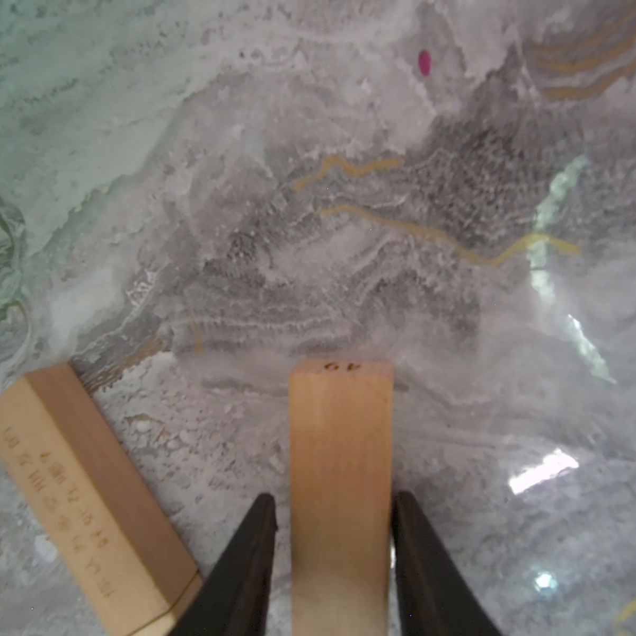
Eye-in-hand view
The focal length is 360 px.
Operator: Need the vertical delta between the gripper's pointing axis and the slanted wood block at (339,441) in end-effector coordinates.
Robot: up: 25 mm
